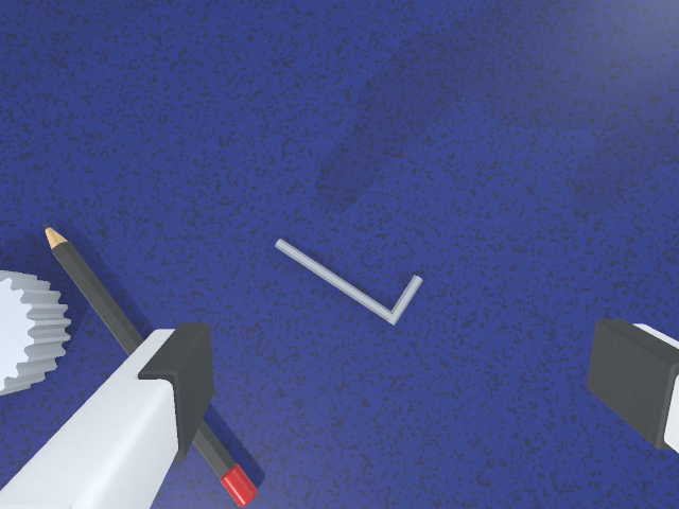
**Question:** From the camera, how far is the spot at (430, 29)? Use a full sentence.
**Answer:** In this image, the depth of the spot at (430, 29) is roughly 19.6 cm.

**Question:** how far the hex key at pixel (350, 288) from the spot at (430, 29)
Use a full sentence.
**Answer:** The distance separating the hex key at pixel (350, 288) and the spot at (430, 29) is roughly 12.5 cm.

**Question:** At what distance from the camera does the hex key at pixel (350, 288) appear? Use a full sentence.
**Answer:** Looking through the camera, the hex key at pixel (350, 288) is about 17.7 cm away.

**Question:** Tell me the distance from the viewpoint to the pencil at pixel (128, 343). Use a full sentence.
**Answer:** The pencil at pixel (128, 343) sits 17.0 cm from the camera.

**Question:** how far away is the pencil at pixel (128, 343) from the spot at (553, 366)
Use a full sentence.
**Answer:** The actual distance between the spot at (553, 366) and the pencil at pixel (128, 343) is close to 17.3 cm.

**Question:** Estimate the distance that separates the spot at (657, 72) and the spot at (23, 130). Use a full sentence.
**Answer:** The segment joining the spot at (657, 72) and the spot at (23, 130) has a length of 28.7 cm.

**Question:** how far away is the spot at (91, 292) from the camera in this shot
Use a full sentence.
**Answer:** The spot at (91, 292) is at a depth of 17.3 cm.

